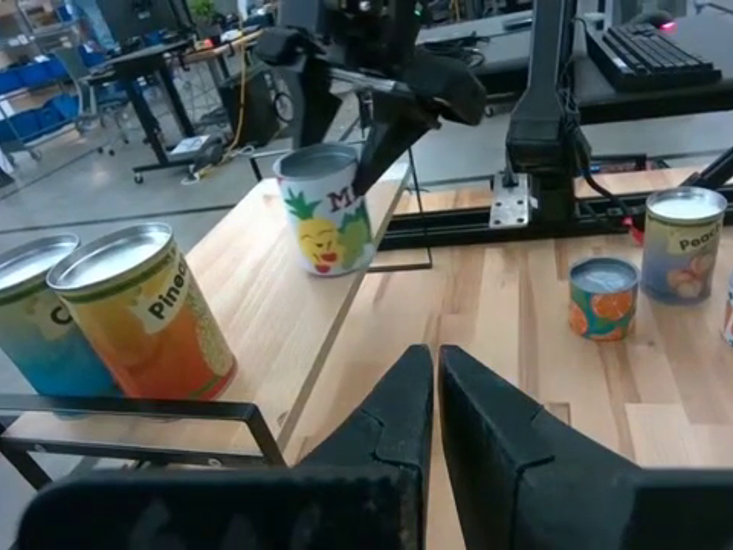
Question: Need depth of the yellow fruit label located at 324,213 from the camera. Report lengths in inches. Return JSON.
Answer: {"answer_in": 14.2}

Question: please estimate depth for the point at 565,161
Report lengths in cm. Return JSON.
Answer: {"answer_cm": 57.8}

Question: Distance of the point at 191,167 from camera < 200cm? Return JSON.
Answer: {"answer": false}

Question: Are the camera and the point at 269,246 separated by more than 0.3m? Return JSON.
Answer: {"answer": true}

